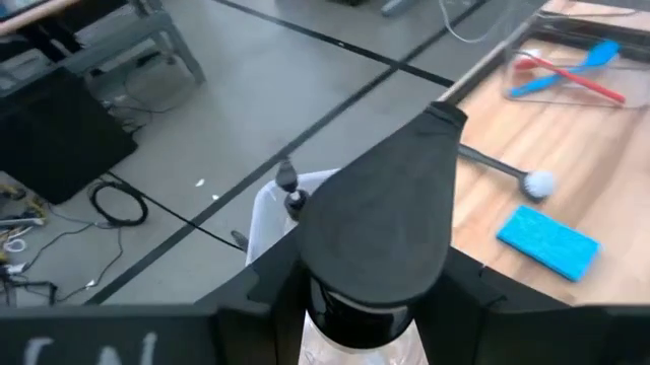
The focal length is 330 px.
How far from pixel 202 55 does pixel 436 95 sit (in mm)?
2050

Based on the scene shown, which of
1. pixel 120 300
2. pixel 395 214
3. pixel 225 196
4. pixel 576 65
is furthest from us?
pixel 225 196

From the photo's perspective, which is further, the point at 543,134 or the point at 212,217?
the point at 212,217

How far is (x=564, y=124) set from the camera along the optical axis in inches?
22.22

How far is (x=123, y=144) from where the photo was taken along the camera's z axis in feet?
6.990

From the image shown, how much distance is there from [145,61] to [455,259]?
9.452ft

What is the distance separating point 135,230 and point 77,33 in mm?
1518

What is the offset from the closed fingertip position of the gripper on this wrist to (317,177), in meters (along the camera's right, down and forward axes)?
(-0.023, -0.028, 0.291)

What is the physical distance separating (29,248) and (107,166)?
60.6 cm

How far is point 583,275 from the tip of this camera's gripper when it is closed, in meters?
0.444

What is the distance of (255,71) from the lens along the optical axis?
2515 millimetres

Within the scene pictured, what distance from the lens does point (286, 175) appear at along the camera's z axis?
1.077ft

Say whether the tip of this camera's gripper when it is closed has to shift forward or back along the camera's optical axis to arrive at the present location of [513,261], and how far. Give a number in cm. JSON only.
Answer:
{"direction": "forward", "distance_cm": 33.0}

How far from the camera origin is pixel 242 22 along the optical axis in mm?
3093

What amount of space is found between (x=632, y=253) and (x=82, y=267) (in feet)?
6.869

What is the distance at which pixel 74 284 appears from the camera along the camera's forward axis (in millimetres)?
1610

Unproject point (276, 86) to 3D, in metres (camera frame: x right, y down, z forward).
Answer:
(-0.362, -0.703, 2.334)

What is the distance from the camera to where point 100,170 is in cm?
208.1

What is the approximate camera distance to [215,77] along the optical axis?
257.4 centimetres

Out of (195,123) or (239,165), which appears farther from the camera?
(195,123)

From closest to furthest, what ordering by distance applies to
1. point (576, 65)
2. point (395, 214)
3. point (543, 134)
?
point (395, 214), point (543, 134), point (576, 65)

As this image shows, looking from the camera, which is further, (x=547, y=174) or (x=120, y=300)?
(x=120, y=300)

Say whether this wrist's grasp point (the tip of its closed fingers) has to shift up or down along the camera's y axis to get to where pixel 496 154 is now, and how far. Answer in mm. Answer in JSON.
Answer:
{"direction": "up", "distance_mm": 71}

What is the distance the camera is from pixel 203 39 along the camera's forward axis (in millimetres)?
3049

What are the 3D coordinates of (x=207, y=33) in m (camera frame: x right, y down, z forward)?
(-1.137, -1.439, 3.097)

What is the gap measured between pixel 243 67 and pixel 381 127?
1.353 meters

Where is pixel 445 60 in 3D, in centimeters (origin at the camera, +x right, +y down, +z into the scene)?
(77.1, -82.1, 214.3)
